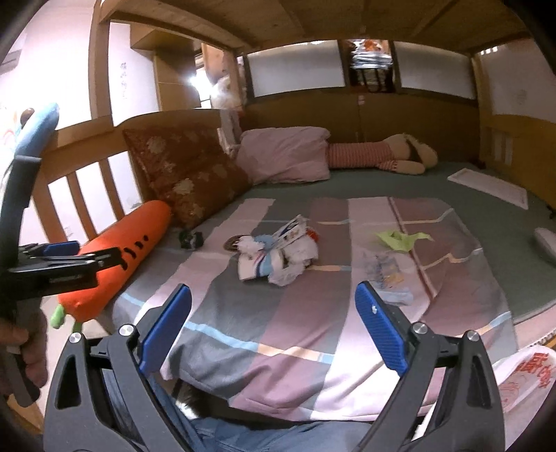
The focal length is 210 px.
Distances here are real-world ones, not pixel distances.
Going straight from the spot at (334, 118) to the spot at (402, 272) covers 130 centimetres.
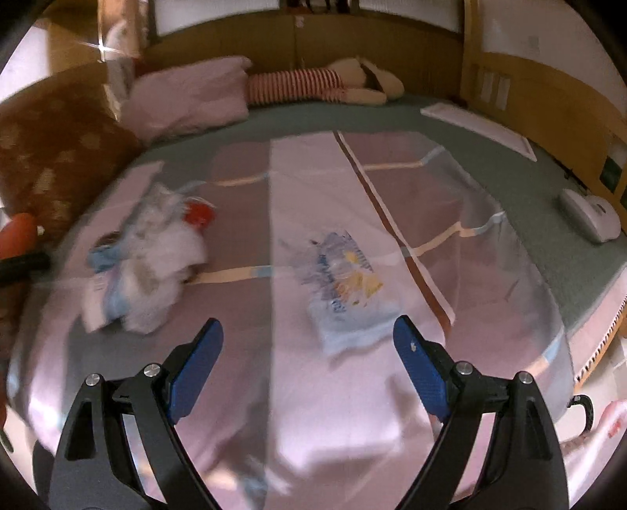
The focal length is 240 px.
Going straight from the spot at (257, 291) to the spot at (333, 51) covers 132 centimetres.
